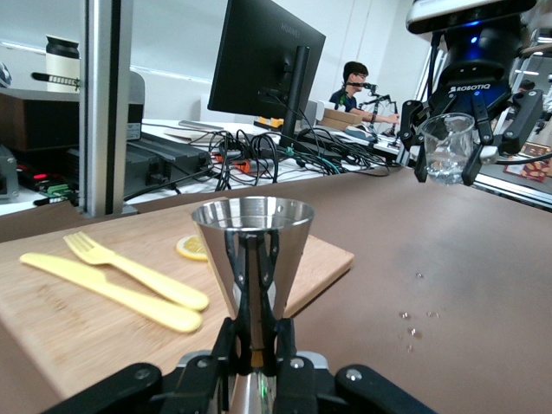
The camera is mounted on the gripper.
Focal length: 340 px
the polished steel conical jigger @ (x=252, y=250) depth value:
10.3 centimeters.
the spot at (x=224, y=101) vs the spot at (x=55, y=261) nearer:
The spot at (x=55, y=261).
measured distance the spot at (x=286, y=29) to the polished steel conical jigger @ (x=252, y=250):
106.5 centimeters.
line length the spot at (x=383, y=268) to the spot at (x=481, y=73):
26.5 centimeters.
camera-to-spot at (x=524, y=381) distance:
30.8 centimeters.
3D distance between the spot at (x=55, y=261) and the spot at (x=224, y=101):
71.4 centimeters.
